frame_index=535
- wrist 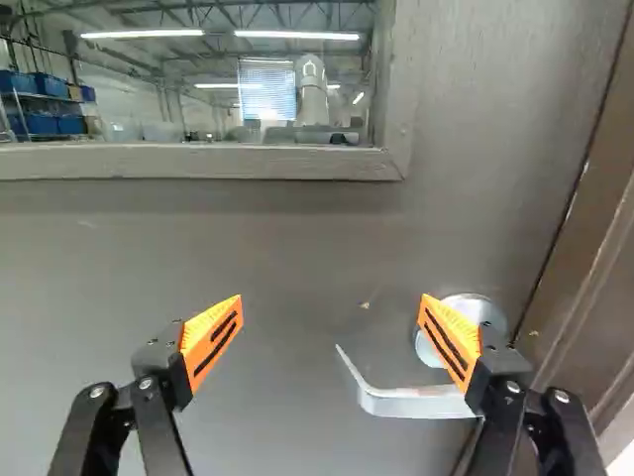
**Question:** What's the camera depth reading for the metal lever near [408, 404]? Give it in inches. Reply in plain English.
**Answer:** The distance between the camera and the metal lever near [408, 404] comes out to 6.6 inches.

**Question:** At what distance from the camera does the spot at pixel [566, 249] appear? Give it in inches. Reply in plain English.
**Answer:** The image puts the spot at pixel [566, 249] at a depth of 7.3 inches.

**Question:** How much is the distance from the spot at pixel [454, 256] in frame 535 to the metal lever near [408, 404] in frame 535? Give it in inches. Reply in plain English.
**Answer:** As the crow flies, the spot at pixel [454, 256] in frame 535 to the metal lever near [408, 404] in frame 535 is 4.8 inches.

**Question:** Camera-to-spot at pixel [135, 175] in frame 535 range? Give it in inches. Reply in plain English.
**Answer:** From the lens, the spot at pixel [135, 175] in frame 535 is about 6.6 inches away.

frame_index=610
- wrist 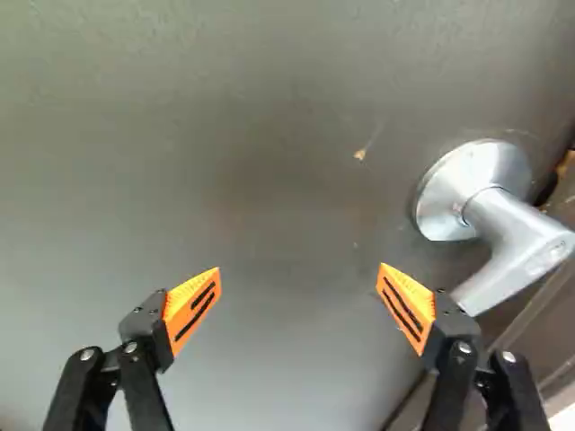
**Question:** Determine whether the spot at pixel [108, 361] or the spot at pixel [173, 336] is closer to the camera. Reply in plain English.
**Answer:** The nearer to the camera, of the spot at pixel [108, 361] and the spot at pixel [173, 336], is the spot at pixel [108, 361].

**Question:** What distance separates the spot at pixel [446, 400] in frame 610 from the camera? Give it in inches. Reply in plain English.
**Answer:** The camera sees the spot at pixel [446, 400] in frame 610 at a depth of 3.2 inches.

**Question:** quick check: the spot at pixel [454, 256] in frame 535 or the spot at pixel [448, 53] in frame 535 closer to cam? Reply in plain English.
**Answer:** When the spot at pixel [454, 256] in frame 535 and the spot at pixel [448, 53] in frame 535 are compared by distance to the camera, the closer is the spot at pixel [448, 53] in frame 535.

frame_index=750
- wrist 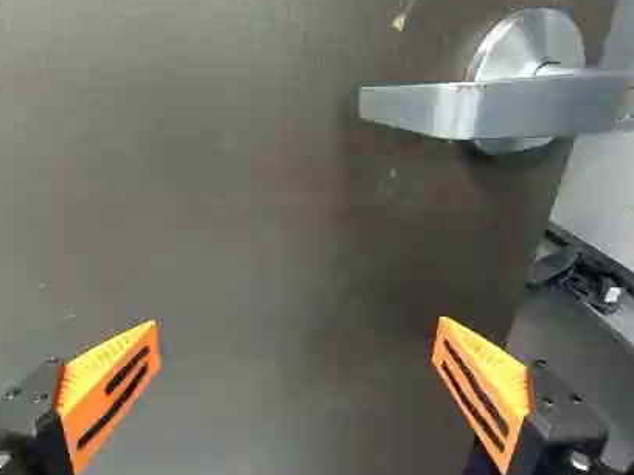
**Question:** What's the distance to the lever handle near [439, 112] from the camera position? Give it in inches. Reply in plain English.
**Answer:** The estimated depth of the lever handle near [439, 112] from the camera is 6.1 inches.

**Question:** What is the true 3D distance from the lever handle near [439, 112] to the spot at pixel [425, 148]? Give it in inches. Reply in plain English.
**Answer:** Measured in 3D, the distance from the lever handle near [439, 112] to the spot at pixel [425, 148] is 2.5 inches.

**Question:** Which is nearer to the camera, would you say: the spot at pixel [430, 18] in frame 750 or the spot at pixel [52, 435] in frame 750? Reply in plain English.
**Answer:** Of the spot at pixel [52, 435] in frame 750 and the spot at pixel [430, 18] in frame 750, the one nearer the lens is the spot at pixel [52, 435] in frame 750.

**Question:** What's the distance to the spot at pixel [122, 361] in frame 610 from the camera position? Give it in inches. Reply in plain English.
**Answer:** The range from the camera to the spot at pixel [122, 361] in frame 610 is 3.7 inches.

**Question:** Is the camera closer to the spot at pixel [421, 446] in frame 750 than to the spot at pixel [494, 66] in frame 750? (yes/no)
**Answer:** no

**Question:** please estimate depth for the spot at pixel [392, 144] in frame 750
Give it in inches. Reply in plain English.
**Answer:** From the lens, the spot at pixel [392, 144] in frame 750 is about 8.2 inches away.

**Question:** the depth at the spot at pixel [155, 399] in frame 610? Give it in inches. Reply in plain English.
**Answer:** Seen from the camera, the spot at pixel [155, 399] in frame 610 lies at a depth of 3.2 inches.

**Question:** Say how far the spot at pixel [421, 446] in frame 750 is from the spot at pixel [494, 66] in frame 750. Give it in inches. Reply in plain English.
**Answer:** The spot at pixel [494, 66] in frame 750 lies at a distance from the spot at pixel [421, 446] in frame 750 of about 12.8 inches.

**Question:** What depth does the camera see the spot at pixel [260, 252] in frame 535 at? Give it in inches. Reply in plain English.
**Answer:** The estimated depth of the spot at pixel [260, 252] in frame 535 from the camera is 7.8 inches.

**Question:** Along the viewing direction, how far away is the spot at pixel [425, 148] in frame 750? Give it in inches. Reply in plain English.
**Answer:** The estimated depth of the spot at pixel [425, 148] in frame 750 from the camera is 8.6 inches.

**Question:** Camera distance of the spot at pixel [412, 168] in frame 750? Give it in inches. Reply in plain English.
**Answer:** From the look of it, the spot at pixel [412, 168] in frame 750 is 8.7 inches from the camera.

